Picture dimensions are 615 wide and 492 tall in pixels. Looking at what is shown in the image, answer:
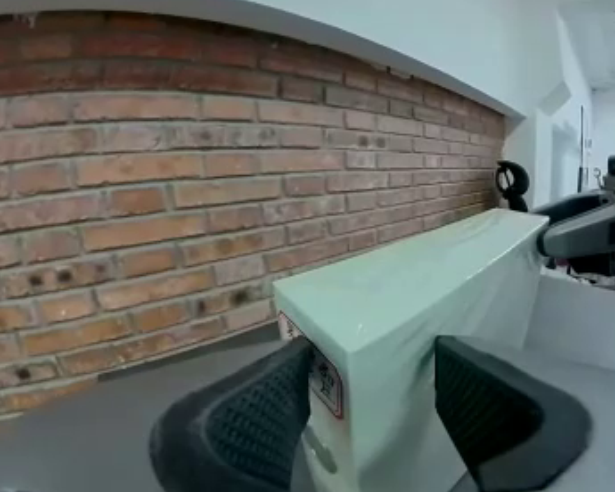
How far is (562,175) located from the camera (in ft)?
5.791

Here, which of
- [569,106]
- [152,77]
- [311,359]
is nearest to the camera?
[311,359]

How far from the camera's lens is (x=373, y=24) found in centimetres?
47.5

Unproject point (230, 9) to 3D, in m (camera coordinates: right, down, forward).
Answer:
(-0.163, -0.411, 0.384)

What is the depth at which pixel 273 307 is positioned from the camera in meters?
0.690

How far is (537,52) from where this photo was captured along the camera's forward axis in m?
0.901

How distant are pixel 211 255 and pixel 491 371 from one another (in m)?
0.583

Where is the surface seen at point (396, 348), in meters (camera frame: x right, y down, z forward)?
(0.030, 0.037, 0.090)

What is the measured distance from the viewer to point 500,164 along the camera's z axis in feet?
3.368

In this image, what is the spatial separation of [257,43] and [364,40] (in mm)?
242

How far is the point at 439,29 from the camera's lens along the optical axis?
57.1cm

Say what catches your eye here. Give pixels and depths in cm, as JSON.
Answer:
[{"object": "box", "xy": [407, 343], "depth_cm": 9.3}]

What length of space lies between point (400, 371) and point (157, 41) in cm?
63.1

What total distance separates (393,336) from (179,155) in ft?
1.784

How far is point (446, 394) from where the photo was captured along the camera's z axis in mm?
85

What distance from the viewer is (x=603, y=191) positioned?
0.165 metres

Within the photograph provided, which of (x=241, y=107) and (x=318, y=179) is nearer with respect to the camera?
(x=241, y=107)

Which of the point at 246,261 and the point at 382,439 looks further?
the point at 246,261
